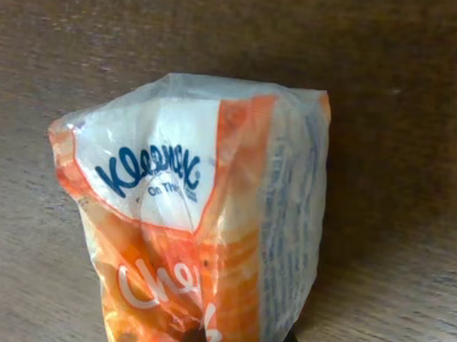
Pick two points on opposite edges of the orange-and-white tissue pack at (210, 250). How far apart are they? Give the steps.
Physical span ≈ 5.1 cm
Edges: (87, 242), (318, 257)
Apparent span = √((318 - 87)² + (257 - 242)²) = 231 px
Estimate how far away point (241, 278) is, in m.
0.07
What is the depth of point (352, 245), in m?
0.09
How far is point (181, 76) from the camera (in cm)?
8.1
